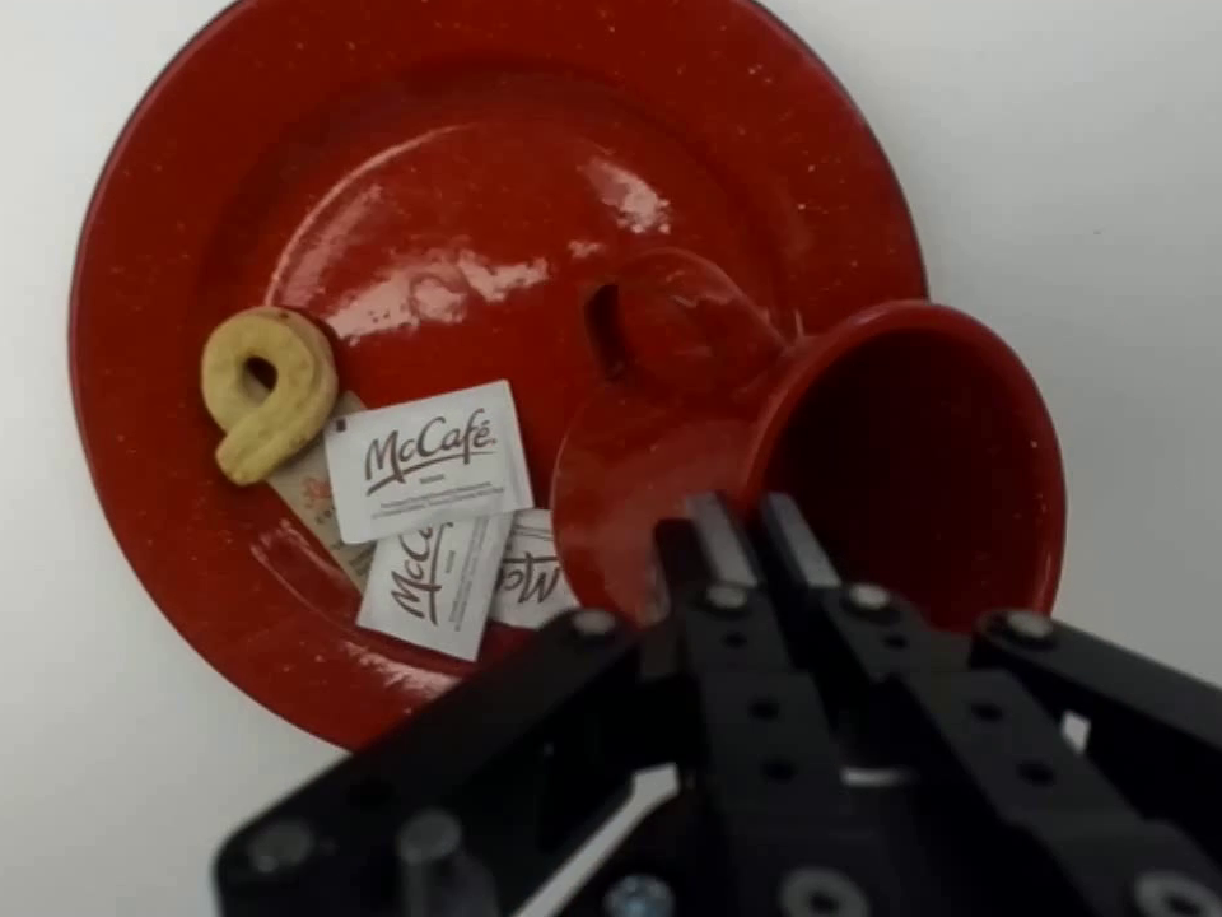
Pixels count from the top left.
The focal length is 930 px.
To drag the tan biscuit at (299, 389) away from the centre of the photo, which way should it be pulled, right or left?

left

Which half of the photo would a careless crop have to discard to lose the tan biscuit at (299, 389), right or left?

left

